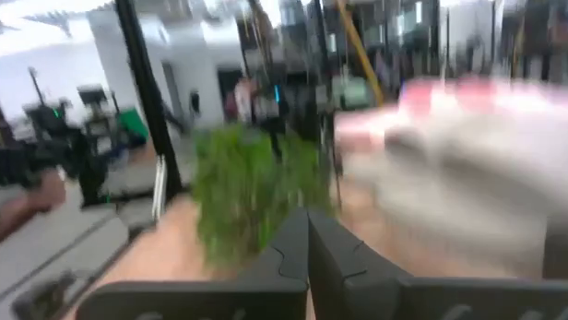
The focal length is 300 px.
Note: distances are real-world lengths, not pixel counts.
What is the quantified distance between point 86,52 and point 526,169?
5.793 meters

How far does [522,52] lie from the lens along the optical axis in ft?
13.019

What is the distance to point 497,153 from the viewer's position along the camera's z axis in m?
0.185

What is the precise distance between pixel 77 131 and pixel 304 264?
0.937m

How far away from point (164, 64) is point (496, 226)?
207.21 inches

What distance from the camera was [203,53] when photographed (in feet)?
15.640

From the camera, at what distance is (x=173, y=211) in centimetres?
73.2

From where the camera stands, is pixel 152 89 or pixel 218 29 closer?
pixel 152 89

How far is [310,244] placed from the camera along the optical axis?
0.273 ft

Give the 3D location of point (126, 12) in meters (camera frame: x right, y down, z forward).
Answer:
(-0.363, -0.341, 0.679)

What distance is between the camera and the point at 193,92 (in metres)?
4.850

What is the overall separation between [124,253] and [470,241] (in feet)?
1.922

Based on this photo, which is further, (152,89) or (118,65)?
(118,65)

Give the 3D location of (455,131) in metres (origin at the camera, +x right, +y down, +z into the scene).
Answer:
(0.139, -0.023, 0.244)

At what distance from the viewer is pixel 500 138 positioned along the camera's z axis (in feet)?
0.661

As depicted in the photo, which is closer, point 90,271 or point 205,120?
point 90,271

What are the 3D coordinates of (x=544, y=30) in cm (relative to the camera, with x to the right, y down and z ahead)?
(330.2, -163.6, 382.9)

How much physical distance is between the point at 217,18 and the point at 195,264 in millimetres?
4949

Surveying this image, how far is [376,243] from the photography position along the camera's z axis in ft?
1.515

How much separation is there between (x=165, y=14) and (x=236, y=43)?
3.887 feet

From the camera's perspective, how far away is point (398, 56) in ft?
13.865

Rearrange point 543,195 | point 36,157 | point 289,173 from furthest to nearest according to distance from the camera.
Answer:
1. point 36,157
2. point 289,173
3. point 543,195

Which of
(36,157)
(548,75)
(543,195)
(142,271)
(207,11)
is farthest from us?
(207,11)
